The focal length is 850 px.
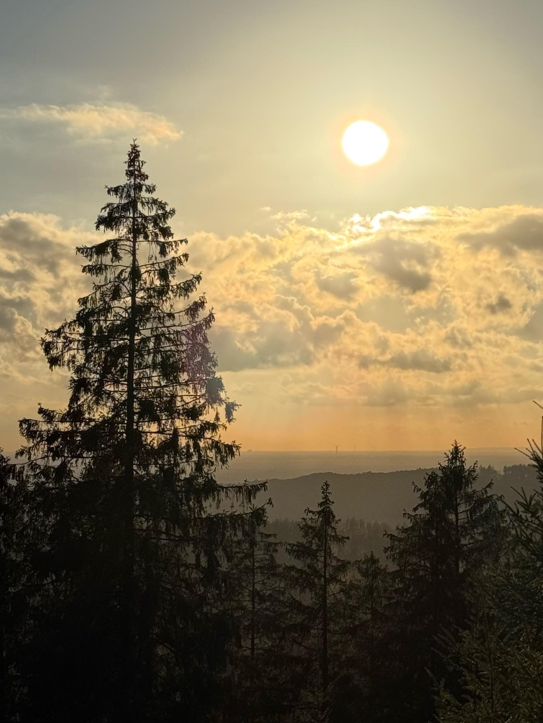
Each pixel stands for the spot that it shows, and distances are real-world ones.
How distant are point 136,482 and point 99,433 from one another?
1.52m

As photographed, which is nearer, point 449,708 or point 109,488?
point 449,708

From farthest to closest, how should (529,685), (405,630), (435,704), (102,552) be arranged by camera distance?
(405,630) → (435,704) → (102,552) → (529,685)

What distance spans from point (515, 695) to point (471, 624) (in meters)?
15.5

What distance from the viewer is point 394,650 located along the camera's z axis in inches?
1309

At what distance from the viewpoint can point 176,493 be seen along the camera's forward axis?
21986 mm

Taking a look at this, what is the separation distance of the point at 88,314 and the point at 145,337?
5.14ft

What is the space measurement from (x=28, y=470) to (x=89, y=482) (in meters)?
1.76

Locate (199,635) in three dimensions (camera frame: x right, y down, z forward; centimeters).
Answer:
(-173, 665, 2212)

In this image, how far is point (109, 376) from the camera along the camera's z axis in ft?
72.9

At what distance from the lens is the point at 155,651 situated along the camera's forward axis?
22.2m

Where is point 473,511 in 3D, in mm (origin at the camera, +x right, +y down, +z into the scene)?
(8172, 6009, 35080)

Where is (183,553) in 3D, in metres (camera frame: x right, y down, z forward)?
(-2.27, 4.95, 23.27)

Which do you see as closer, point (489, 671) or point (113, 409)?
point (489, 671)

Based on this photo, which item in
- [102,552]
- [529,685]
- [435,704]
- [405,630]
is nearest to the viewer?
[529,685]

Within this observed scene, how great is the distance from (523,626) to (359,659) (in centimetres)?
1772

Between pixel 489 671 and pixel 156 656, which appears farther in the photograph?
pixel 156 656

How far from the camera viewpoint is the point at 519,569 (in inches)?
787

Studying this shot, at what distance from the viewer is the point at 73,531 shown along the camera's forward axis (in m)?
21.8

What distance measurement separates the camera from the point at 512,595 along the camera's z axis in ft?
69.5

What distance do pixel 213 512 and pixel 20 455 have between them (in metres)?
5.09

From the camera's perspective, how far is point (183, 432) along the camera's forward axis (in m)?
22.4

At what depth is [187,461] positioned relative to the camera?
73.4ft
